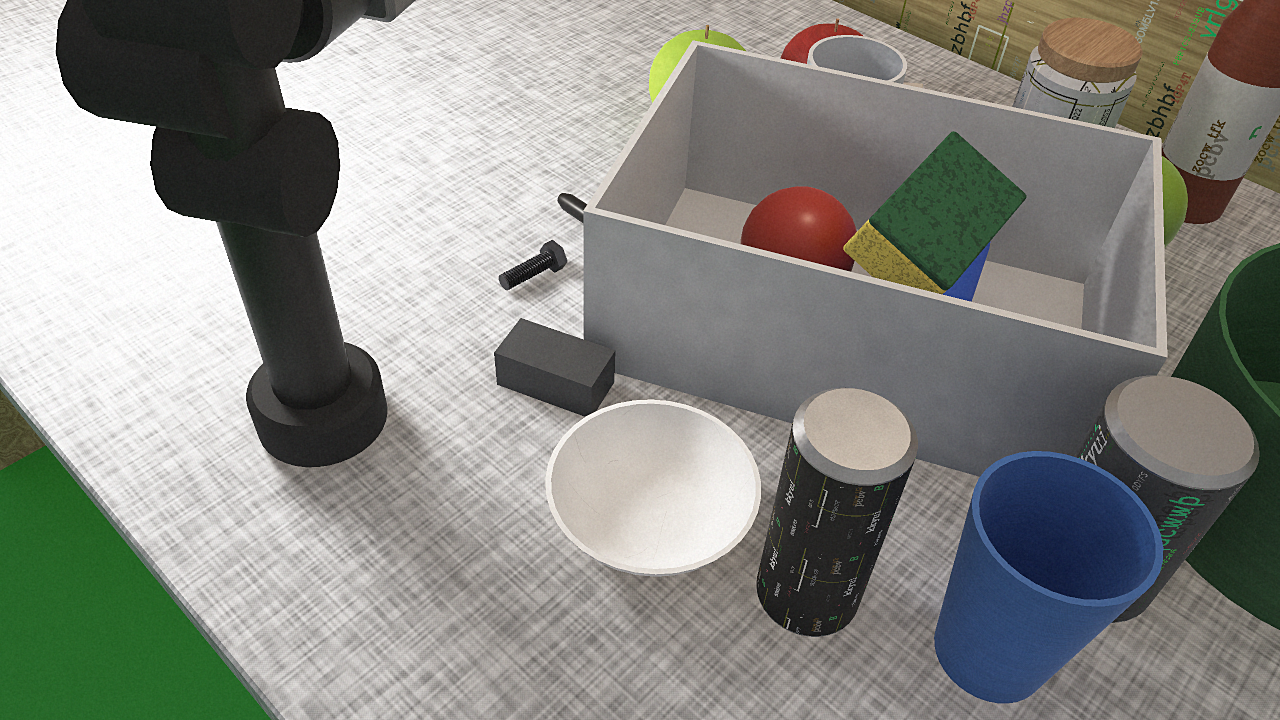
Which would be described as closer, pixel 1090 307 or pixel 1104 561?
pixel 1104 561

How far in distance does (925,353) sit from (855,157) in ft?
0.684

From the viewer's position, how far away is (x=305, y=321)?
1.651 ft

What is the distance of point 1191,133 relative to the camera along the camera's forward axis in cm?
71.3

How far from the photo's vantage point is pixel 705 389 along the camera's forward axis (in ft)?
1.981

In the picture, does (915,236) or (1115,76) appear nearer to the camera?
(915,236)

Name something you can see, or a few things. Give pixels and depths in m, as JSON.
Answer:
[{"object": "cup", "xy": [1055, 548], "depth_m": 0.474}, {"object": "bowl", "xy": [653, 487], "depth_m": 0.557}]

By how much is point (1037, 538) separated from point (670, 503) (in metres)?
0.188

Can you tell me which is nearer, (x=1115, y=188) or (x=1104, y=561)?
(x=1104, y=561)

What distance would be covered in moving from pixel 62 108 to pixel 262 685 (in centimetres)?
55.8

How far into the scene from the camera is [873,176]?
2.267 feet

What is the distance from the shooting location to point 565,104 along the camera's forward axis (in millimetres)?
831

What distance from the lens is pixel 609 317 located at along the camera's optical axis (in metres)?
0.589

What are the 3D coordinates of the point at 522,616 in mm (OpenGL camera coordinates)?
(-59, -129, -503)

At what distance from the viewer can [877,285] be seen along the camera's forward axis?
507 mm

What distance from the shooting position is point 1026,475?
452 mm

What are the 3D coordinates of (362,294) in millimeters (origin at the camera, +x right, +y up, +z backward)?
(-184, 43, -662)

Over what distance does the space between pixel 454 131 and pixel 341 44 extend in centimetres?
17.4
